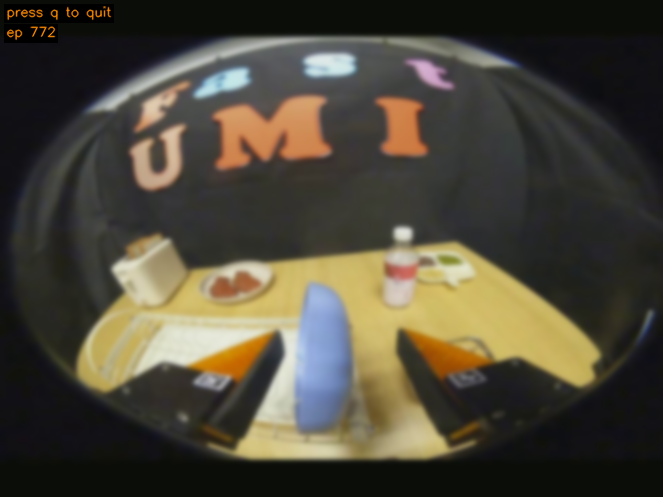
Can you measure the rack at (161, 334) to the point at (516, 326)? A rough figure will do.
Estimated: 70 centimetres.
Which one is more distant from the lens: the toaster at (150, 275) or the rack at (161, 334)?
Looks like the toaster.
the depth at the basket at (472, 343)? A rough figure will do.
Roughly 27 centimetres.
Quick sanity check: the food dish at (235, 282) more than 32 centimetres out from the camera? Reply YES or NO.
YES
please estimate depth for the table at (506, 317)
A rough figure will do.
The table at (506, 317) sits about 32 centimetres away.
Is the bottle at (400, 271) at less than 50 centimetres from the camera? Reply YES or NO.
YES
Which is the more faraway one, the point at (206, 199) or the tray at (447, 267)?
It's the point at (206, 199).
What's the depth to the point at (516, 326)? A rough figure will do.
I'd say 29 centimetres.
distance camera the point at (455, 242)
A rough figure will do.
Close to 69 centimetres.
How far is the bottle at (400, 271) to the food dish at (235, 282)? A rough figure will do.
They're about 40 centimetres apart.
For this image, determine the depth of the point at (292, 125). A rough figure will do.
About 52 centimetres from the camera.
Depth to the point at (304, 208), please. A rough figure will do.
Around 62 centimetres.
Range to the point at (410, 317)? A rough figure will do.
That's 37 centimetres.
